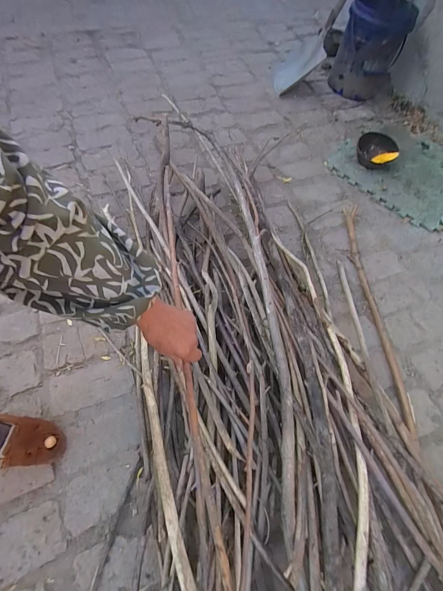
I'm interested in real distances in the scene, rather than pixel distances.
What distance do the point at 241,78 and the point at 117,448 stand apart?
74.00 inches

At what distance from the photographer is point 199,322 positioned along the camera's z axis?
2.683 ft

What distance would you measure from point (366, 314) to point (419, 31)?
61.72 inches

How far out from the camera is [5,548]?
0.645 meters

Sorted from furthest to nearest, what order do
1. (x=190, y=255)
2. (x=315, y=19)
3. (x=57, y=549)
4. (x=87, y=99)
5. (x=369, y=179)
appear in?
(x=315, y=19) > (x=87, y=99) > (x=369, y=179) > (x=190, y=255) > (x=57, y=549)

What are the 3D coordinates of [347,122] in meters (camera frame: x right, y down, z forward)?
(0.644, -0.888, 1.476)

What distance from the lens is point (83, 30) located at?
1.699 m

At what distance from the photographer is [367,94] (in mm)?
1578

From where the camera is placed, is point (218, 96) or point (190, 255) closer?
point (190, 255)

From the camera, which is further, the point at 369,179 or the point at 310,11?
the point at 310,11

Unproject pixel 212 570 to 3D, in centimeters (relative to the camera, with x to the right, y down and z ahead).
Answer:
(-1.7, 52.5, 55.0)

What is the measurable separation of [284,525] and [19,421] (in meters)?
0.657

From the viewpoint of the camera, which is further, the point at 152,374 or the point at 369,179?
the point at 369,179

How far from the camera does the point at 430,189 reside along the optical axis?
1268 millimetres

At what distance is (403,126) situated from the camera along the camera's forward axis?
1498 mm

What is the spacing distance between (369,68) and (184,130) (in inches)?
39.83

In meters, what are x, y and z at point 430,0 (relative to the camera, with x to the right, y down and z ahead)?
(0.987, -1.393, 1.360)

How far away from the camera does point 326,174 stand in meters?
1.295

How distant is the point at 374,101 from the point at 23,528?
2249mm

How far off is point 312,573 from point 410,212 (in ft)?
4.122

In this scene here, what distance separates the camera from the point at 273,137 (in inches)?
53.93

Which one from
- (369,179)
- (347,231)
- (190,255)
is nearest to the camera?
(190,255)

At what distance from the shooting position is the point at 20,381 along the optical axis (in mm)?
811
